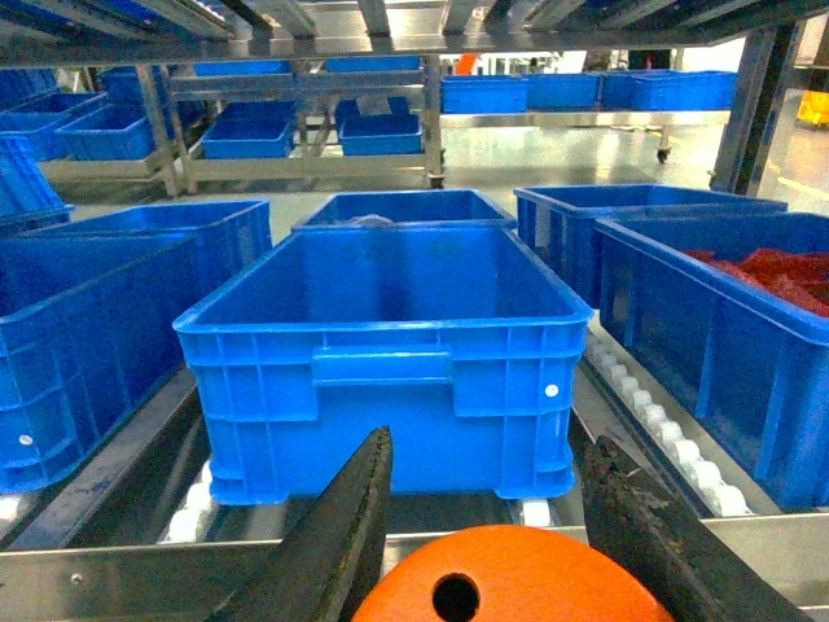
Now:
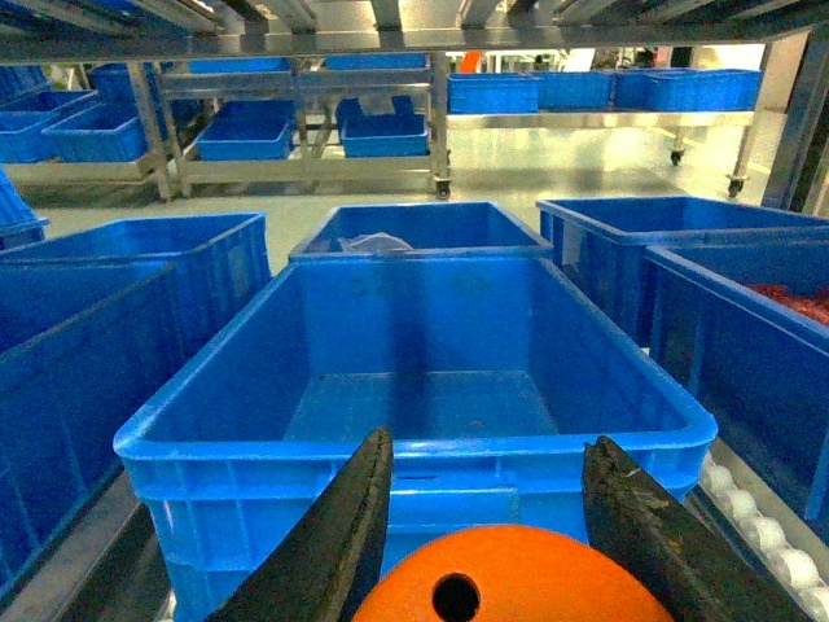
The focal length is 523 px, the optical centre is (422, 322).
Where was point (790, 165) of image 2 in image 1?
[734, 154]
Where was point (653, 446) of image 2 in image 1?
[548, 323]
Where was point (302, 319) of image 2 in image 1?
[303, 280]
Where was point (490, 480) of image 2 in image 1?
[432, 347]
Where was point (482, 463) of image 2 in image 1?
[428, 337]
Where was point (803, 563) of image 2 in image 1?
[691, 447]
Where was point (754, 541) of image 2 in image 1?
[660, 438]
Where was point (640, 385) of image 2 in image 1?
[555, 300]
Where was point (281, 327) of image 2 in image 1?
[286, 281]
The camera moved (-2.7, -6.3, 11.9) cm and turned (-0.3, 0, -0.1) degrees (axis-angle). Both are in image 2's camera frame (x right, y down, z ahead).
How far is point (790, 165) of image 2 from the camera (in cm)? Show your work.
Same point in image 1: (734, 154)
Lens distortion: small
Corrected for the turn = (734, 154) rotated by (0.3, 0, 0.1) degrees = (735, 152)
Disparity in x = 735 - 790 = -55 px
Pixels from centre = 735 - 422 = 313 px
Depth = (focal length × move right - pixels from centre × move ahead) / disparity = (523 × (-2.7) - 313 × 11.9) / (-55) = (-1412.1 - 3724.7) / (-55) = -5136.8 / (-55) = 93.4 cm
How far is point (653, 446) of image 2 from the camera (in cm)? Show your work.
Same point in image 1: (548, 323)
Lens distortion: small
Corrected for the turn = (548, 323) rotated by (0.3, 0, 0.1) degrees = (548, 320)
Disparity in y = 320 - 446 = -126 px
Pixels from centre = 320 - 322 = -2 px
Depth = (focal length × move down - pixels from centre × move ahead) / disparity = (523 × (-6.3) - (-2) × 11.9) / (-126) = (-3294.9 - (-23.8)) / (-126) = -3271.1 / (-126) = 26.0 cm
